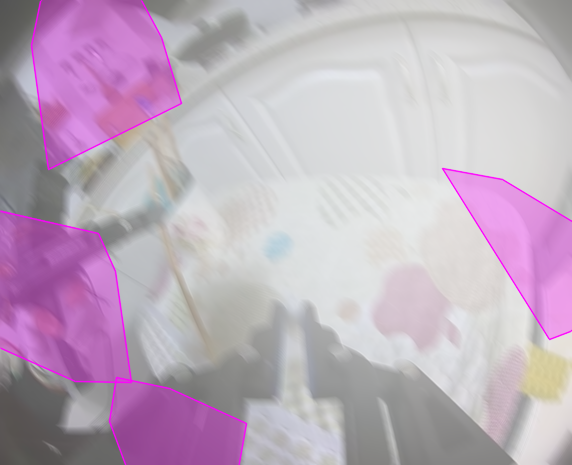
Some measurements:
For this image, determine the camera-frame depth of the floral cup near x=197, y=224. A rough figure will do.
About 31 cm.

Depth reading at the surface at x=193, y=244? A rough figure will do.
About 32 cm.

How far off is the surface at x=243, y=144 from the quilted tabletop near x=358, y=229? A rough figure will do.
About 49 cm.

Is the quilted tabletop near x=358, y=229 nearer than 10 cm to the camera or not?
No.

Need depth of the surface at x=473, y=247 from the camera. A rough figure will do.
About 16 cm.

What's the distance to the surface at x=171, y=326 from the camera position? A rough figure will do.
About 31 cm.

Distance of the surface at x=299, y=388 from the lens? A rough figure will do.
About 18 cm.

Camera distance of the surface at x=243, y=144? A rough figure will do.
About 58 cm.

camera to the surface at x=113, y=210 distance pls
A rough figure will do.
About 59 cm.

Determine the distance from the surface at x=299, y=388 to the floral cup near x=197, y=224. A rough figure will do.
About 26 cm.

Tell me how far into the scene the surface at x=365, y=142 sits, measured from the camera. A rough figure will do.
About 44 cm.

